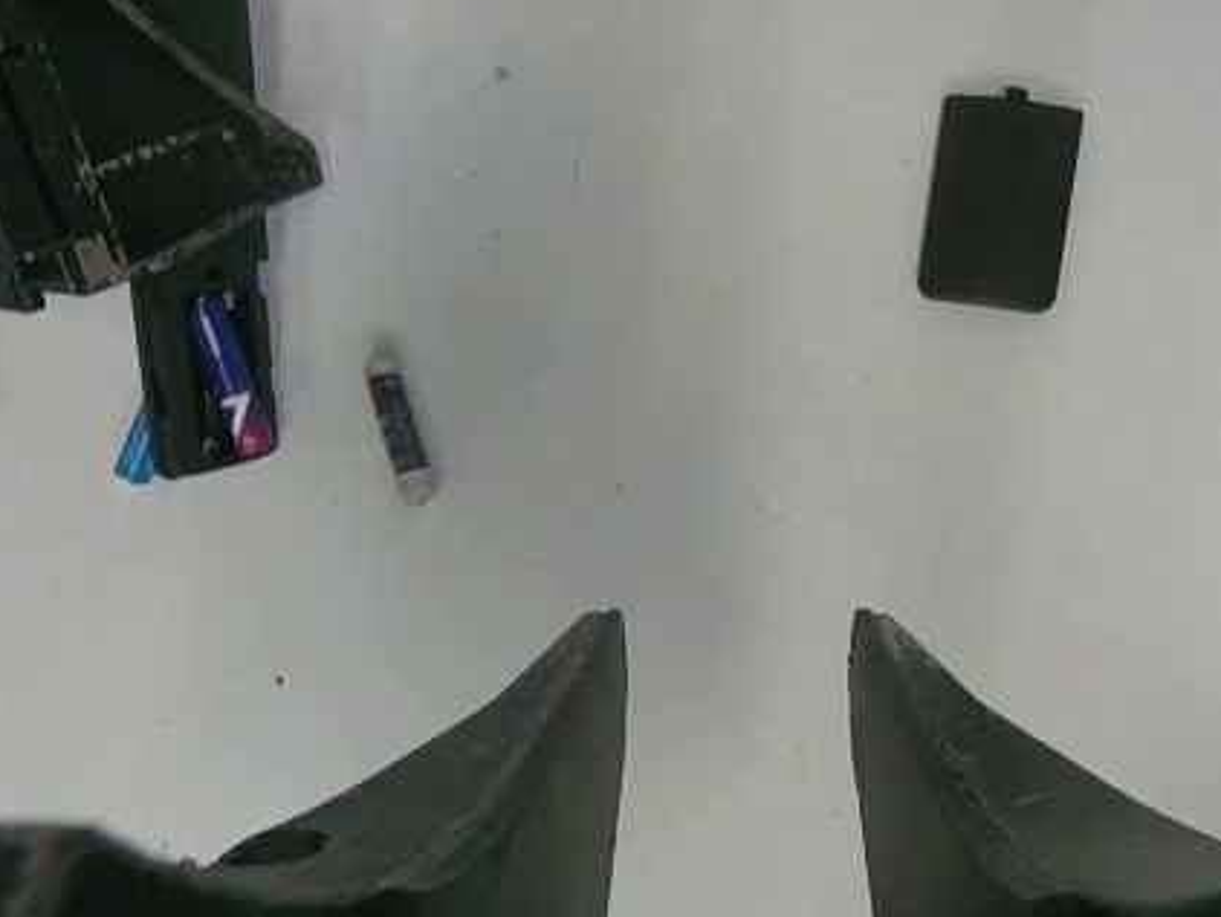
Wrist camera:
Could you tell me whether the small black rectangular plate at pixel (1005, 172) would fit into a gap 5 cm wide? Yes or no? yes
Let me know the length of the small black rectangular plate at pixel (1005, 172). ~5.9 cm
